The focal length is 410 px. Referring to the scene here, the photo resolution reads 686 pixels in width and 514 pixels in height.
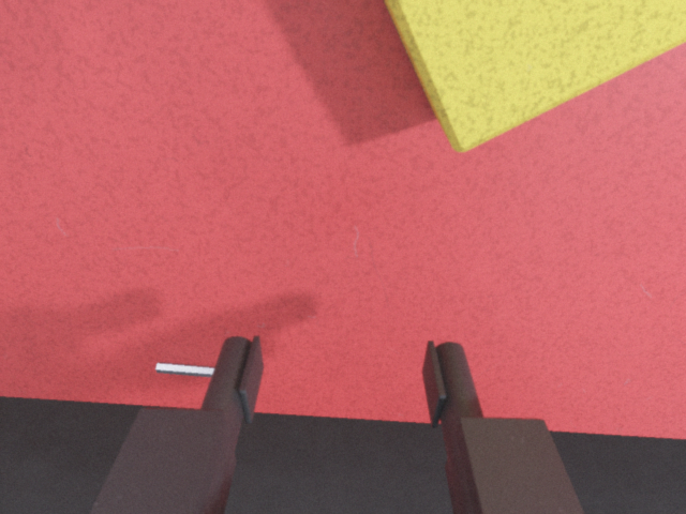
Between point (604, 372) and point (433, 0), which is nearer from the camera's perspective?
point (433, 0)

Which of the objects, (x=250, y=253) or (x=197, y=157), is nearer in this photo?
(x=197, y=157)

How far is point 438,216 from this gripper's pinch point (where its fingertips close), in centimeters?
6.5

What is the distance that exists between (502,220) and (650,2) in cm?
7.9

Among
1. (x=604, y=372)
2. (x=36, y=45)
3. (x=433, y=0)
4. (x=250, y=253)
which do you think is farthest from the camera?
(x=604, y=372)

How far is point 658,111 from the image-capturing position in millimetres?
131

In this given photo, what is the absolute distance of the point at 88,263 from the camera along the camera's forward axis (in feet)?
0.564

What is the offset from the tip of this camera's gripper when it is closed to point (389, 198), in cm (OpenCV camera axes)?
(1.7, -5.2, 2.4)

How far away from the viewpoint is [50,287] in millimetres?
180

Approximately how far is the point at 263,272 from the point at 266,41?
88 mm

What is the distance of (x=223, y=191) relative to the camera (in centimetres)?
15.1

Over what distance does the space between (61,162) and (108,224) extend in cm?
2.7

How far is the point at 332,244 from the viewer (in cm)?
16.4

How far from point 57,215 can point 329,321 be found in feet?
0.387

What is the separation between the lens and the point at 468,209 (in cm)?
15.3

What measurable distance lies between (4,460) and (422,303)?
0.502 metres

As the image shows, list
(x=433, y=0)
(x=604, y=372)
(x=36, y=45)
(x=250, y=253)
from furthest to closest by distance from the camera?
(x=604, y=372) → (x=250, y=253) → (x=36, y=45) → (x=433, y=0)

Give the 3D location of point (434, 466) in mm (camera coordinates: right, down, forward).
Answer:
(103, 235, 460)

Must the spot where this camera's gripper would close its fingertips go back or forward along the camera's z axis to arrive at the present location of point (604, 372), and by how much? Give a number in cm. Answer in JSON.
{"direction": "forward", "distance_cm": 7.7}

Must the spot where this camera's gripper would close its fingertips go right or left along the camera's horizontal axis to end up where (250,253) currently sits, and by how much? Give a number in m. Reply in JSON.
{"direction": "left", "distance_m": 0.038}

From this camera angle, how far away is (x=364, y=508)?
41.9 cm

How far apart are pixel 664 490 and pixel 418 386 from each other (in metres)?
0.444

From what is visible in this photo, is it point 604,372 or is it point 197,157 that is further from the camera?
point 604,372

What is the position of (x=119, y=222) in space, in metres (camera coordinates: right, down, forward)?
(-0.087, -0.014, 0.160)

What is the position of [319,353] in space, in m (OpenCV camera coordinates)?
(-0.011, 0.048, 0.201)

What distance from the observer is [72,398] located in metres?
0.227

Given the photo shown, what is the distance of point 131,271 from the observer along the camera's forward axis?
6.84 inches
